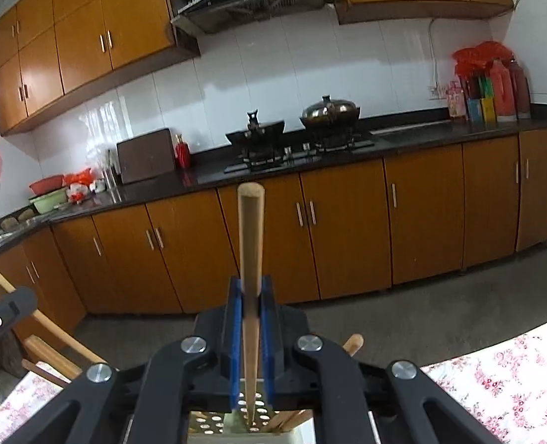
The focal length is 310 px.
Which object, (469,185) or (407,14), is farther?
(407,14)

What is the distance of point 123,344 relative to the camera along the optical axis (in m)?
1.513

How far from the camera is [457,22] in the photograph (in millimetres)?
1438

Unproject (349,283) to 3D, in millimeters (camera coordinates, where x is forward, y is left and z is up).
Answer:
(1499, -386, -314)

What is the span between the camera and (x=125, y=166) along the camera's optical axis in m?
1.880

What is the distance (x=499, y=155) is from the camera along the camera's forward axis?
1.187m

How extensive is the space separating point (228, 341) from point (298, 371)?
0.85 inches

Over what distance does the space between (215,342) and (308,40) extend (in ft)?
6.272

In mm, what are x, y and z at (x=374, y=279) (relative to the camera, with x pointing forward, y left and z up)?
(1483, -515, -296)

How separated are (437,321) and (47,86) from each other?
102.23 inches

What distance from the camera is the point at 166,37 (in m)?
1.309

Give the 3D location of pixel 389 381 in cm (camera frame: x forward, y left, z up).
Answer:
(6.7, -3.0, -4.1)

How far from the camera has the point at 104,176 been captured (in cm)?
190.0

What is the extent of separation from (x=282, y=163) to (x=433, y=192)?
28.61 inches

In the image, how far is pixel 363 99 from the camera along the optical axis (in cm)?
170.3

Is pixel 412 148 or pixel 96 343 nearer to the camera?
pixel 412 148

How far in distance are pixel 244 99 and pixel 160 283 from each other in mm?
1198

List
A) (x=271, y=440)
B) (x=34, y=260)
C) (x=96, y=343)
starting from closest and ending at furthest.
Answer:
(x=271, y=440), (x=34, y=260), (x=96, y=343)

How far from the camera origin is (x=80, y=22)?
1269 mm

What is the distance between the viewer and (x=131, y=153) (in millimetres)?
1858

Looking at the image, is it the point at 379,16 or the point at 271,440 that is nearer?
the point at 271,440

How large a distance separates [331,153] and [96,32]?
150.6 centimetres

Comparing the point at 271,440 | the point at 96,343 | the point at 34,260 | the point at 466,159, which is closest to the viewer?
the point at 271,440
